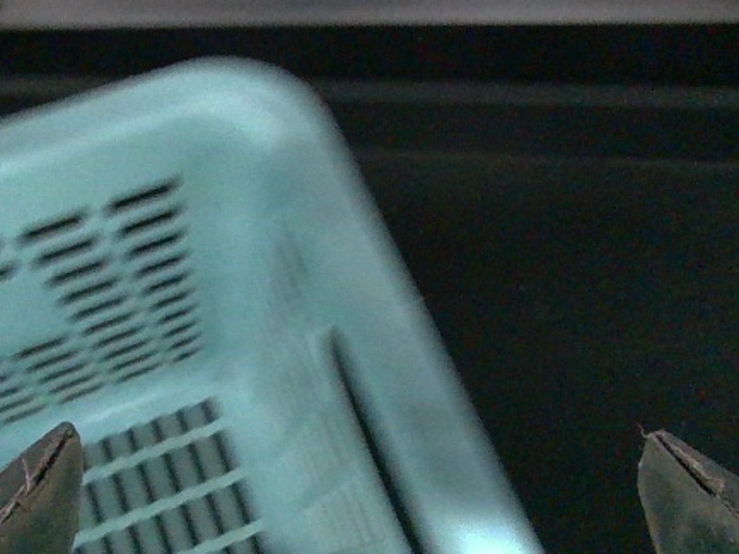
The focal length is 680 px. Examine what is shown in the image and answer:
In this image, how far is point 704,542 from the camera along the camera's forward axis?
0.293ft

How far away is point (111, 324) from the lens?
28.2 cm

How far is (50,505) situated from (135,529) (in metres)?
0.283

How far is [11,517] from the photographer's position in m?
0.074

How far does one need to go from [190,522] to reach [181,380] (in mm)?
74

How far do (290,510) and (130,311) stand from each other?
0.123 meters

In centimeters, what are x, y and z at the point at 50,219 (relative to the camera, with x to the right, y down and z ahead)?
(-10.3, -1.9, 21.2)

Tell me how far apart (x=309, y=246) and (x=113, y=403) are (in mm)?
195

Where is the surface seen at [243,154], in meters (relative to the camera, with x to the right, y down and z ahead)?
(-0.041, -0.040, 0.219)

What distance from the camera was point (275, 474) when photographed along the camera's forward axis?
32.8 centimetres

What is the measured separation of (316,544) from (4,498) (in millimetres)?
247

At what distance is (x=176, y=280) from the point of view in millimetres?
275

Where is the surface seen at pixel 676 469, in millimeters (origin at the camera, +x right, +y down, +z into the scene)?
(41, 26, 95)

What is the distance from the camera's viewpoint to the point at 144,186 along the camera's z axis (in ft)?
0.722

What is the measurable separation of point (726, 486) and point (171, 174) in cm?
18.4

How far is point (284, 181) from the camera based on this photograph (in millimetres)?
215

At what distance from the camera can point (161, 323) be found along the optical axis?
0.987 ft

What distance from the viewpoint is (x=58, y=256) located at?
239 millimetres
